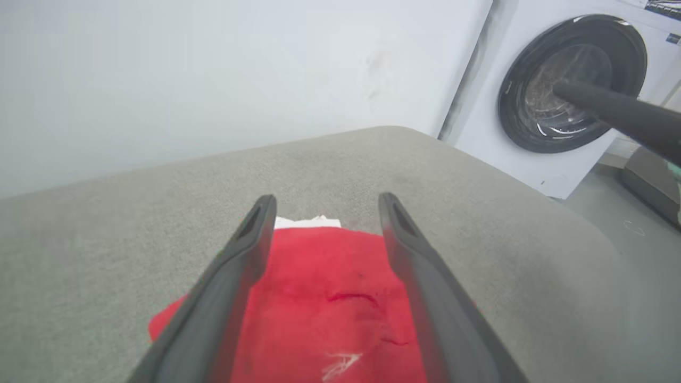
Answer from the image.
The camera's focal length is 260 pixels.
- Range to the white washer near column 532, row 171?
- 1.380 metres
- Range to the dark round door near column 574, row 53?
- 0.959 metres
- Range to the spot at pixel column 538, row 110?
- 1.126 metres
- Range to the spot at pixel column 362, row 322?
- 0.124 metres
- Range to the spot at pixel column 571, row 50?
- 0.954 metres
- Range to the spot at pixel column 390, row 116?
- 0.908 metres
